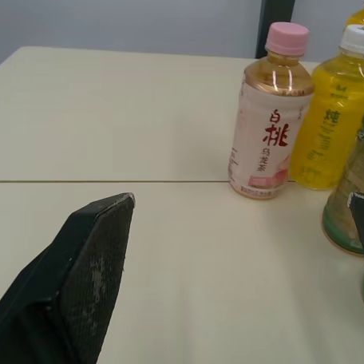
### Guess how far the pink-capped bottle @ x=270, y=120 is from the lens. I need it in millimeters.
Roughly 257 millimeters

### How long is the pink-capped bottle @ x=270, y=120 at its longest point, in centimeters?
Roughly 15.7 centimeters

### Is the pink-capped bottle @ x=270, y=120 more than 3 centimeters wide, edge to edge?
Yes

